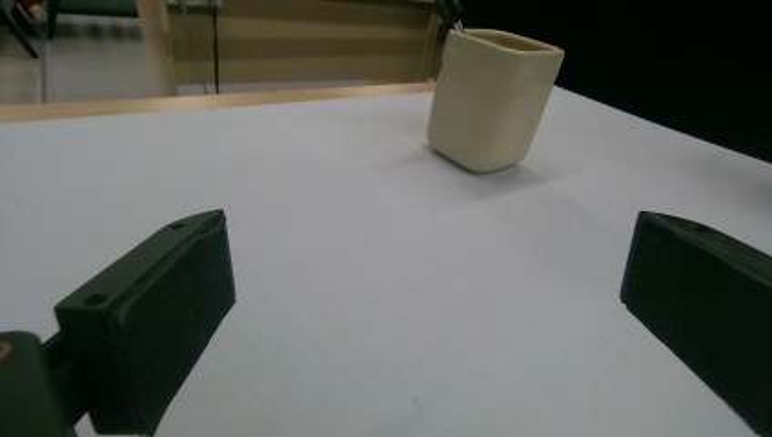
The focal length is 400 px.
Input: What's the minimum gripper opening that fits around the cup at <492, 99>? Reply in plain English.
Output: The cup at <492, 99> is roughly 0.097 m across.
